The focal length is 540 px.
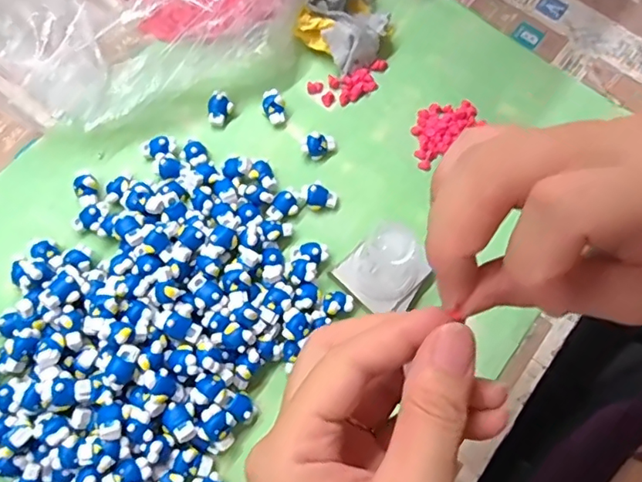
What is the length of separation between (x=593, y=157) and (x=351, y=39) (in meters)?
0.232

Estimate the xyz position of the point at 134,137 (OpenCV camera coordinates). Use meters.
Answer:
(-0.118, -0.066, 0.340)

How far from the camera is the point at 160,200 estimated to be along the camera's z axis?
1.008ft

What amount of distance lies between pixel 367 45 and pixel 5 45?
0.226 m

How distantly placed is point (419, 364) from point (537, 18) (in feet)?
1.053

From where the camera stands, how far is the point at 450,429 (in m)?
0.161

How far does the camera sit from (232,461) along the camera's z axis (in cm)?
27.5

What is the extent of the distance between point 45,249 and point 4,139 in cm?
8.9

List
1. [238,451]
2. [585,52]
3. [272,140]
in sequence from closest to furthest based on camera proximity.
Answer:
[238,451], [272,140], [585,52]

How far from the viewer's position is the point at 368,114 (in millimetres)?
356

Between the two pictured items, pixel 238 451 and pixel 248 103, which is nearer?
pixel 238 451

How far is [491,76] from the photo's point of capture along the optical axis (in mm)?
371

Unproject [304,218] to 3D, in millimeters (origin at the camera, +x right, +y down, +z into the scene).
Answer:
(-10, -13, 325)

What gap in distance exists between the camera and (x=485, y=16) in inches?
15.23

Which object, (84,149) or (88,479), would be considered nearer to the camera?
(88,479)

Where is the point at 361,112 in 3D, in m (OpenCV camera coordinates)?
(0.027, -0.085, 0.357)

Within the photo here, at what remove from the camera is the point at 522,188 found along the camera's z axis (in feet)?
0.496

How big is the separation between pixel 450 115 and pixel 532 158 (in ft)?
0.683

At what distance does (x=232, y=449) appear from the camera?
0.277 metres

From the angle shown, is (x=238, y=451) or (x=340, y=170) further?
(x=340, y=170)

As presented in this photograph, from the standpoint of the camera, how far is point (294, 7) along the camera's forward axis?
0.367 m

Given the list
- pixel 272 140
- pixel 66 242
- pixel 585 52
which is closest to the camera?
pixel 66 242

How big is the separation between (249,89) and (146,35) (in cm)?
8.7
